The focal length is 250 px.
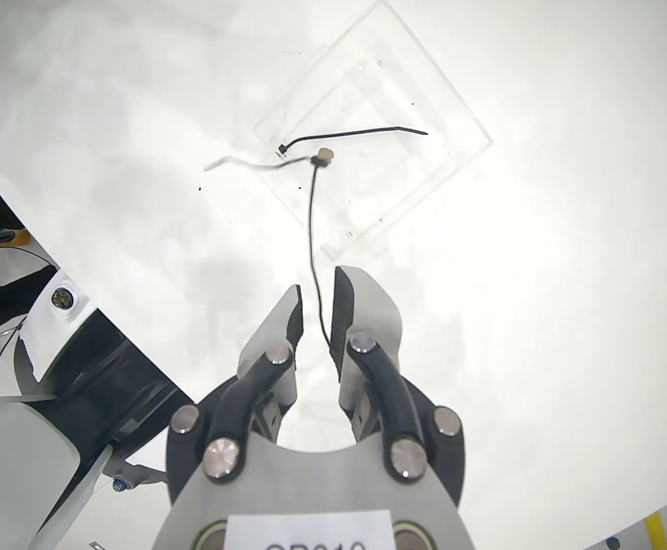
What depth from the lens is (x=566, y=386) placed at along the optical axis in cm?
21.9

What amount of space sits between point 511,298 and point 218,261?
23.8 cm

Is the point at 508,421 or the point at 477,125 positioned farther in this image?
the point at 508,421

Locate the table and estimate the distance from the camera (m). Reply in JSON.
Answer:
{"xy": [521, 338], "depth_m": 0.208}

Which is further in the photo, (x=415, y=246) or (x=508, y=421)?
(x=508, y=421)

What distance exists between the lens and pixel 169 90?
0.173 metres

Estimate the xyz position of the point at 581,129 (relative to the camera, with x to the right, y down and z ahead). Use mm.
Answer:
(177, -102, 162)

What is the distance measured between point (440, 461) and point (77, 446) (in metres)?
0.676

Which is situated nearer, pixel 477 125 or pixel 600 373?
pixel 477 125

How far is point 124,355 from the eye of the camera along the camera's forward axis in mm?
540

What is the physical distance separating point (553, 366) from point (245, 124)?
320mm

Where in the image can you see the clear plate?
(448,120)

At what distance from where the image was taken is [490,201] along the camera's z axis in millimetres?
180

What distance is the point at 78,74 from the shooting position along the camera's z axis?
17.1cm

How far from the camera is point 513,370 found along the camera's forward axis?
21.7 centimetres

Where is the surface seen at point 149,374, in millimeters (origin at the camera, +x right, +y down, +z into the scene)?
(-423, 236, 588)

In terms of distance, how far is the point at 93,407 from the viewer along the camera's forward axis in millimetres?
500

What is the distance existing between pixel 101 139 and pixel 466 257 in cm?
29.7

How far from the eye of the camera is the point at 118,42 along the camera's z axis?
0.539 ft
